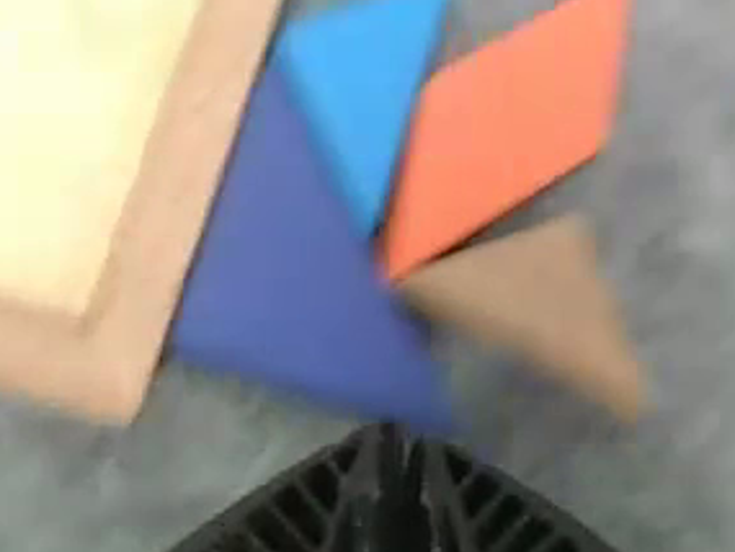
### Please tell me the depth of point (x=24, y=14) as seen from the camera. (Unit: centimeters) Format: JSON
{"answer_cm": 17.6}

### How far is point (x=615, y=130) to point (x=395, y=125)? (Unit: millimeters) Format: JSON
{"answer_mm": 47}

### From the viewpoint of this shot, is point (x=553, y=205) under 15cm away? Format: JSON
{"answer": false}

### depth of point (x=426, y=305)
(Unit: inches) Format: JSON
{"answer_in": 7.4}

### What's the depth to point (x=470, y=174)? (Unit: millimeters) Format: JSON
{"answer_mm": 193}

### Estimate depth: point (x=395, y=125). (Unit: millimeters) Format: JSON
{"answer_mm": 191}

